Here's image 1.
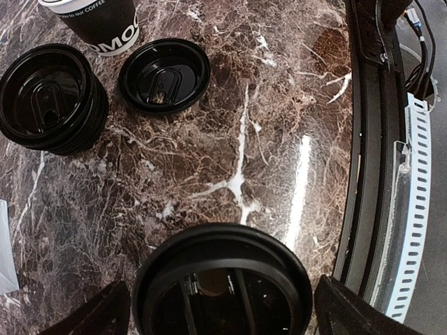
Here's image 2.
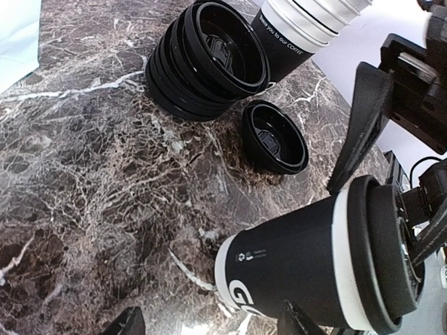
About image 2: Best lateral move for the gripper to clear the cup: left.
